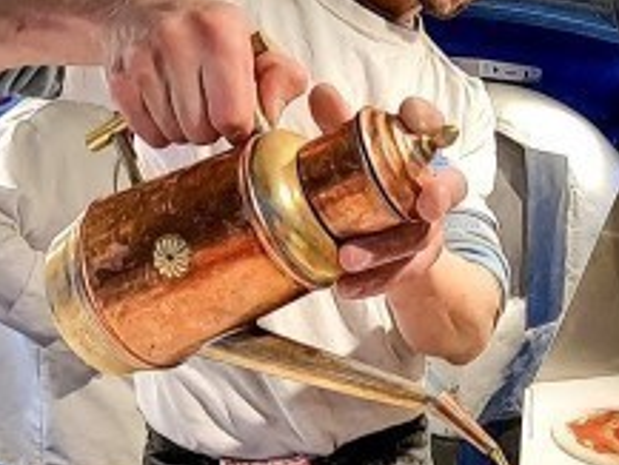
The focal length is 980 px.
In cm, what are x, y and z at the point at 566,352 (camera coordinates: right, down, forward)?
(61, 29, 229)

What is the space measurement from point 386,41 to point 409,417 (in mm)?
682

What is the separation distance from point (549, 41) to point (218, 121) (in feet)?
5.30

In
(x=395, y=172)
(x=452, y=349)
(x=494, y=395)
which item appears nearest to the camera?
(x=395, y=172)

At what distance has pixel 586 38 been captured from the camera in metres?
2.30

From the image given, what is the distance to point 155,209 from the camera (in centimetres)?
84

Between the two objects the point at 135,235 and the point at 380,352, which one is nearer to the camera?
the point at 135,235

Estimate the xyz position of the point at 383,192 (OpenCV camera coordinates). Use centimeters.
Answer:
(6, -3, 77)

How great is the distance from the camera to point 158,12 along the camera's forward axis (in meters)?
0.95

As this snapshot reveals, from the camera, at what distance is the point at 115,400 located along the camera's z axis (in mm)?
2660

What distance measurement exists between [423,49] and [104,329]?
3.84 ft

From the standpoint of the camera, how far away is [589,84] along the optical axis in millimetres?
2360

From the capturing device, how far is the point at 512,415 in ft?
7.66

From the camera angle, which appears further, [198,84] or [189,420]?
[189,420]

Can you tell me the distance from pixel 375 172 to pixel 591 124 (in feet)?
5.76

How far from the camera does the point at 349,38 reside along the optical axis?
1801 millimetres

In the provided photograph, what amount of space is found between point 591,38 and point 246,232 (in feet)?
5.63

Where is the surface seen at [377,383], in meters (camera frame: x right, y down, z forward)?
(0.05, 0.12, 0.77)

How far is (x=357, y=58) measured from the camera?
5.87 ft

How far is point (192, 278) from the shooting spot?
0.82 m

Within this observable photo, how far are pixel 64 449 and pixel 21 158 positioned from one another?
33.3 inches

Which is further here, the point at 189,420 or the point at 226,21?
the point at 189,420

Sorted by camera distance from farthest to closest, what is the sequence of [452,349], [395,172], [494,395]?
[494,395], [452,349], [395,172]
